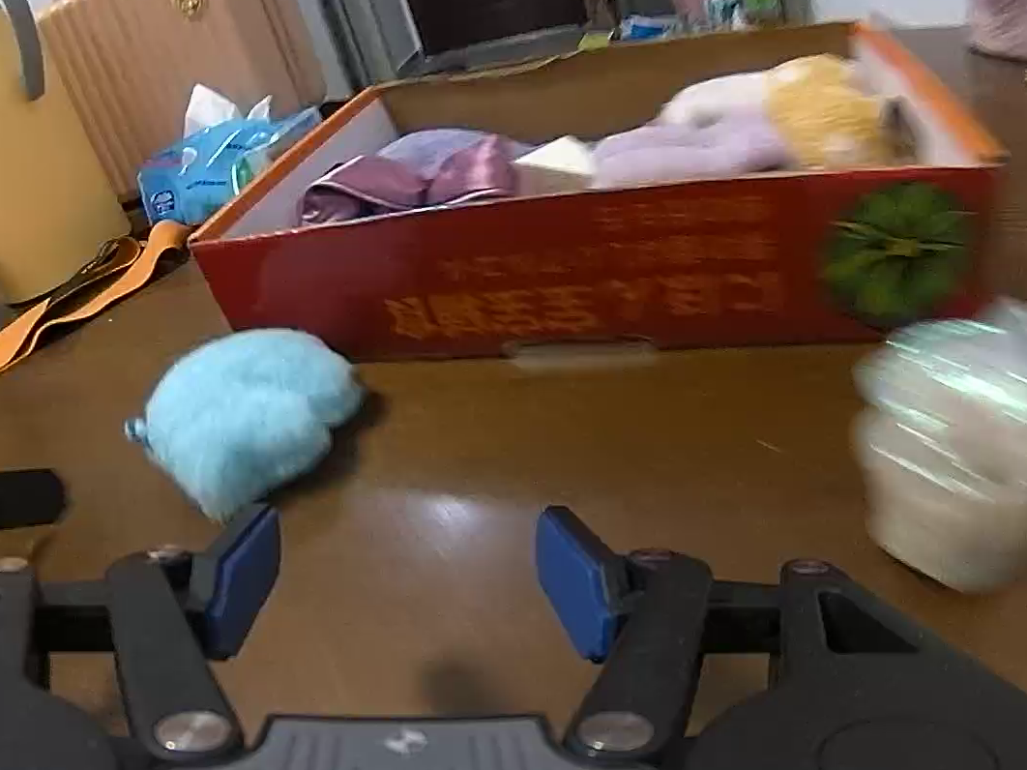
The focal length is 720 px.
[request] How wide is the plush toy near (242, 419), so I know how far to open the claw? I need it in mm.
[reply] 77 mm
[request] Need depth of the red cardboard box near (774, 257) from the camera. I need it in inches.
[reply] 8.6 in
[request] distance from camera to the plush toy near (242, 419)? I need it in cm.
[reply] 24.9 cm
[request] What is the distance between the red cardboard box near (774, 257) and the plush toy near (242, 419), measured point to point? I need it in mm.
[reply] 192 mm
